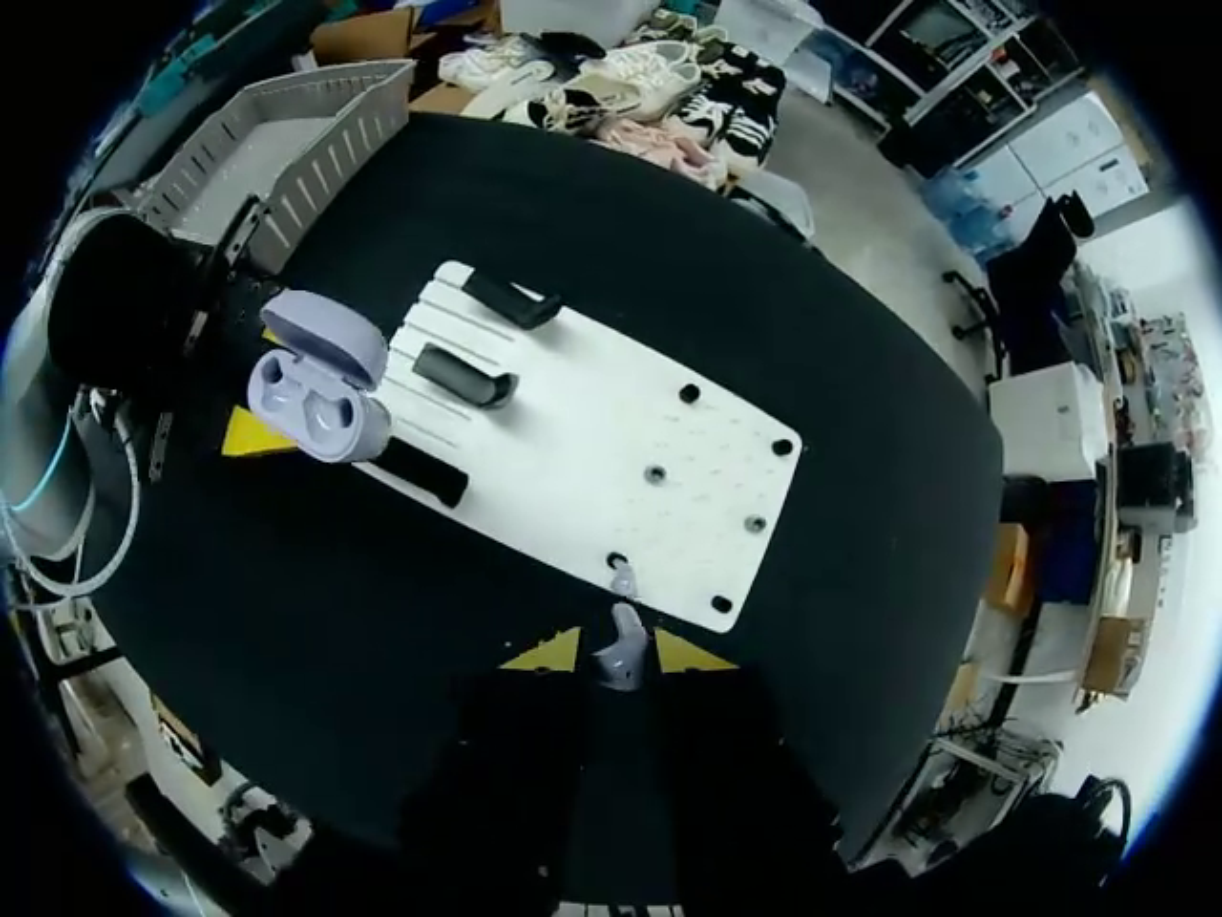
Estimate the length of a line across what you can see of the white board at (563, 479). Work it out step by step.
Real size ≈ 15.7 cm
Edge pixels: (528, 555), (629, 341)
Size in pixels = sqrt((629 - 528)^2 + (555 - 341)^2) = 237 px
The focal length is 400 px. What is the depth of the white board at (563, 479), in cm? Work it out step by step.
Distance = focal length * real size / size in pixels = 400 * 15.7 / 237 = 26.5 cm
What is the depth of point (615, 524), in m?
0.255
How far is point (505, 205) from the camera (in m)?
0.262
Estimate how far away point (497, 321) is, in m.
0.247
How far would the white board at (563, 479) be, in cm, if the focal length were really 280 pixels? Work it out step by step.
Distance = focal length * real size / size in pixels = 280 * 15.7 / 237 = 18.5 cm
